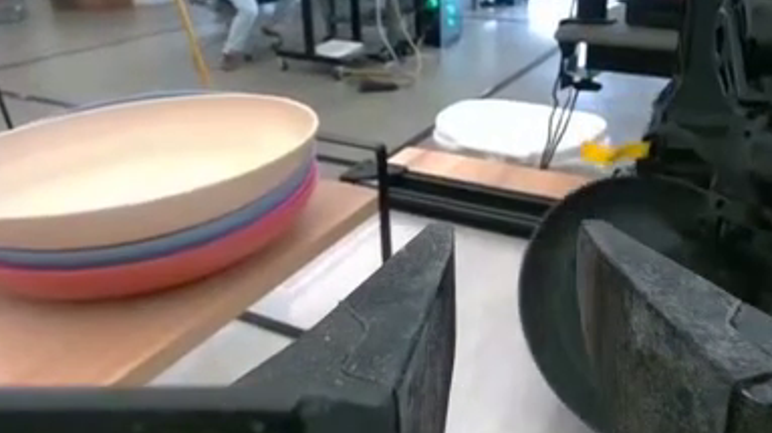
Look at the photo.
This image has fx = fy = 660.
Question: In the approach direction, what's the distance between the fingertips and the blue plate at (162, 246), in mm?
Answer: About 169 millimeters along the axis.

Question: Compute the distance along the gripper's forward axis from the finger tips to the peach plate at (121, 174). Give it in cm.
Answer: 27.7 centimeters.

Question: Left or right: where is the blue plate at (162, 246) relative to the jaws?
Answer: Left, that's it.

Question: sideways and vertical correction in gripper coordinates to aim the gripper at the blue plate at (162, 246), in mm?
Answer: Move 147 millimeters left and 92 millimeters down.

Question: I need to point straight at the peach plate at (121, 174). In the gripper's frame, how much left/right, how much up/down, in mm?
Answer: It's 220 millimeters left and 100 millimeters down.

